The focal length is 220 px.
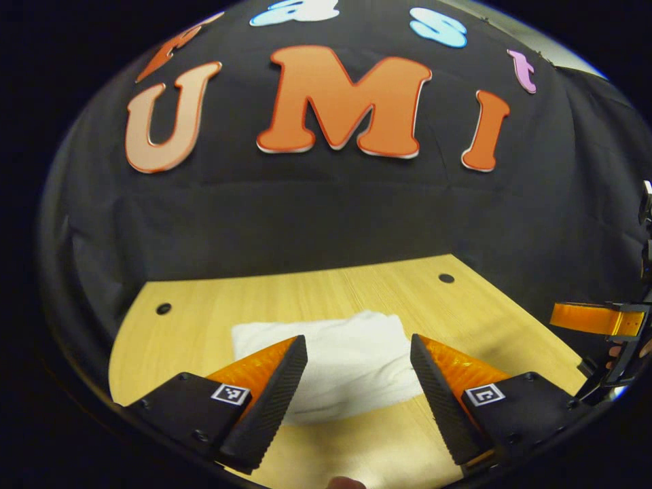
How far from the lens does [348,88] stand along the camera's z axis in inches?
12.86

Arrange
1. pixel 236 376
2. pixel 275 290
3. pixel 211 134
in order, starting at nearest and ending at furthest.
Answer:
pixel 236 376 < pixel 211 134 < pixel 275 290

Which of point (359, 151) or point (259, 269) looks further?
point (259, 269)

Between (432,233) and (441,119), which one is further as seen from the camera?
(432,233)

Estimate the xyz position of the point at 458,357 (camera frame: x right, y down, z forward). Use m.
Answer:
(0.071, 0.072, 0.089)

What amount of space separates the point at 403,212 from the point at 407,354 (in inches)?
15.65

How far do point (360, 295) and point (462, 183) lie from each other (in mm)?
440

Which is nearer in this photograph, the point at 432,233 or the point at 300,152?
the point at 300,152

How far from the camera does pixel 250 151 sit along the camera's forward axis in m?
0.403

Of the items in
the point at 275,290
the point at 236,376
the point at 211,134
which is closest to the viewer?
the point at 236,376

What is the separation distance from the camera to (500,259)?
547 mm

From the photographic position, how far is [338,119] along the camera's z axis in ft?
1.219

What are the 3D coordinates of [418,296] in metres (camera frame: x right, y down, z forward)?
(0.254, 0.166, 0.551)

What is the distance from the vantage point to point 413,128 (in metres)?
0.384

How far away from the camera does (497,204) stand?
0.458 metres

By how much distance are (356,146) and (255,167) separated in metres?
0.224

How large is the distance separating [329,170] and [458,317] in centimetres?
51.6

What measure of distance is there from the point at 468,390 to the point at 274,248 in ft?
1.857

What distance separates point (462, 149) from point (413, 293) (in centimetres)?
46.4

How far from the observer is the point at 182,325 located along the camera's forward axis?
419mm

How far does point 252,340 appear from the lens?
1.289 ft

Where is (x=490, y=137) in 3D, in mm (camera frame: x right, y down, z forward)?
(391, -311, 360)

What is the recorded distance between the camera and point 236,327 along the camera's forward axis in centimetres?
43.4
